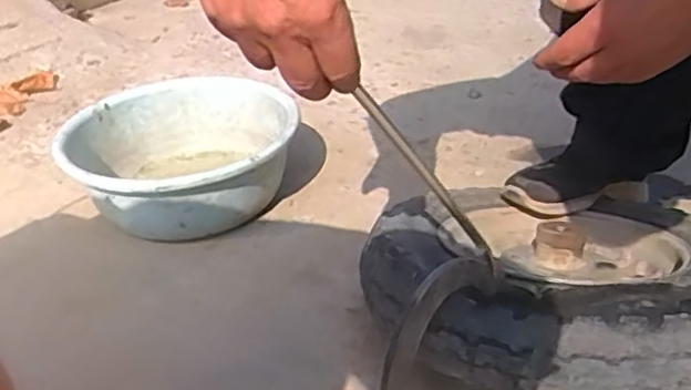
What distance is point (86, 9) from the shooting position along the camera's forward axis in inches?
79.77

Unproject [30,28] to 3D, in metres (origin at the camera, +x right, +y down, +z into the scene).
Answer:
(-0.762, -0.403, 1.720)

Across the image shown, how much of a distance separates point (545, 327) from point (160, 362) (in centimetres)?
48.0

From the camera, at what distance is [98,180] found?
37.81 inches

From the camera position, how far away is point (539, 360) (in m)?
0.58

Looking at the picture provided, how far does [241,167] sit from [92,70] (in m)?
0.86

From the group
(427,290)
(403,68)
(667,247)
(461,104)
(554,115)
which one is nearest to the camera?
(427,290)

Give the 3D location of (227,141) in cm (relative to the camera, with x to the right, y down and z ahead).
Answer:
(-20.5, -9.4, 123.9)

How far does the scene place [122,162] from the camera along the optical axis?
1229 mm

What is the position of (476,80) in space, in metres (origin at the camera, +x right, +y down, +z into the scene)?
(0.254, -0.222, 1.379)

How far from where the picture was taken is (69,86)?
161.1 centimetres

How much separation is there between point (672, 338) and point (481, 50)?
43.09 inches

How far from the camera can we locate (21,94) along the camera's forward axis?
1.54 metres

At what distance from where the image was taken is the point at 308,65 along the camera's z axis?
42.6cm

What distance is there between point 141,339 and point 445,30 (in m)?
1.12

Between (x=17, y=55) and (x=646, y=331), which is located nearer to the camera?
(x=646, y=331)

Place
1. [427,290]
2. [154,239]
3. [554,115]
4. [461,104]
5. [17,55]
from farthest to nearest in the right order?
[17,55] → [461,104] → [554,115] → [154,239] → [427,290]

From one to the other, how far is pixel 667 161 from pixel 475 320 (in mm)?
392

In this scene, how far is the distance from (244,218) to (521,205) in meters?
0.41

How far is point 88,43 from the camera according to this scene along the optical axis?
1752mm

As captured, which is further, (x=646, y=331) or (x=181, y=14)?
(x=181, y=14)

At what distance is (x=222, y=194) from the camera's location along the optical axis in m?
0.98

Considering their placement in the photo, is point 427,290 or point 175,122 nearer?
point 427,290
